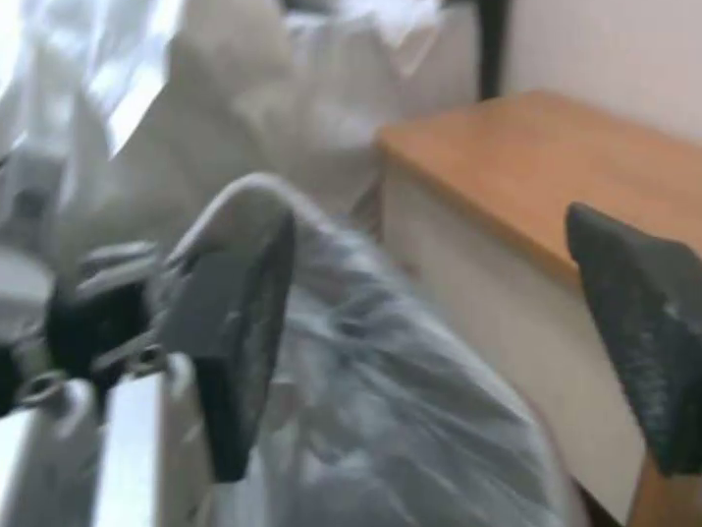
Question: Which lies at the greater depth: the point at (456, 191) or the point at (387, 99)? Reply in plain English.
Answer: That would be the point at (387, 99).

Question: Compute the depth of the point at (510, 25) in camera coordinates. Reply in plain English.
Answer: I'd say 30.5 inches.

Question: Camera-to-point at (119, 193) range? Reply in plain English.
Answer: About 18.0 inches from the camera.

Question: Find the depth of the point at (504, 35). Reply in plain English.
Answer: I'd say 30.7 inches.

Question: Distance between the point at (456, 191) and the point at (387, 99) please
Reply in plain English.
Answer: It's about 8.4 inches.

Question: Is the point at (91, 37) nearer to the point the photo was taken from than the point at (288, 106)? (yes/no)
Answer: yes

